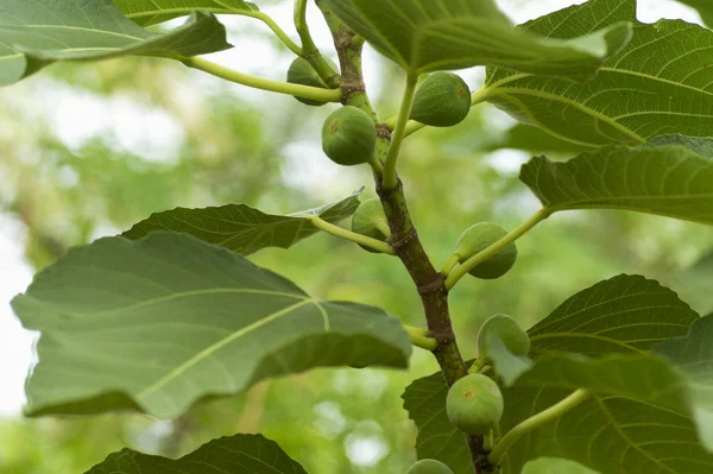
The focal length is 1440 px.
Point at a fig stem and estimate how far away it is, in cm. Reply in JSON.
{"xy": [263, 82], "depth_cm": 79.4}
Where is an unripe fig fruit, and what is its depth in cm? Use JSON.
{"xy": [349, 137], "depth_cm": 73.9}
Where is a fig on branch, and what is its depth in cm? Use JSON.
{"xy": [474, 404], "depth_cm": 72.4}
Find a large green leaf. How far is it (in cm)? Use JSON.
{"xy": [183, 328], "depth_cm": 67.1}
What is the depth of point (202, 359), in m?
0.652
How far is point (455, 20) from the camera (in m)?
0.661
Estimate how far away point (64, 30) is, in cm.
81.6
